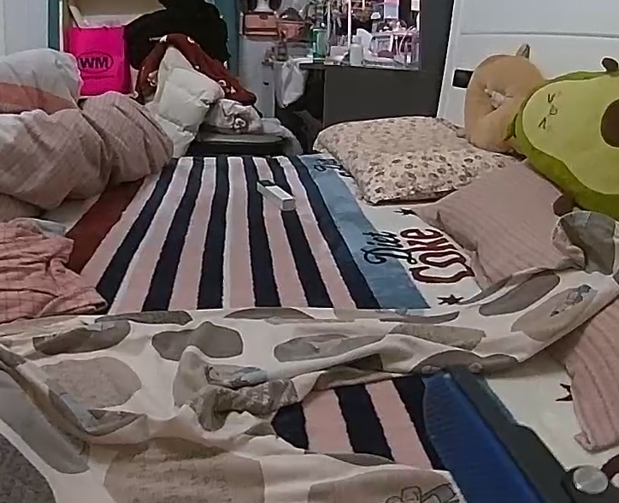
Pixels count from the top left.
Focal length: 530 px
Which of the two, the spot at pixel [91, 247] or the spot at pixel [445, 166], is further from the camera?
the spot at pixel [445, 166]

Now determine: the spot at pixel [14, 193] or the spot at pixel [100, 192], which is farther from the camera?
the spot at pixel [100, 192]

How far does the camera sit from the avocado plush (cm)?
approx. 74.9 centimetres

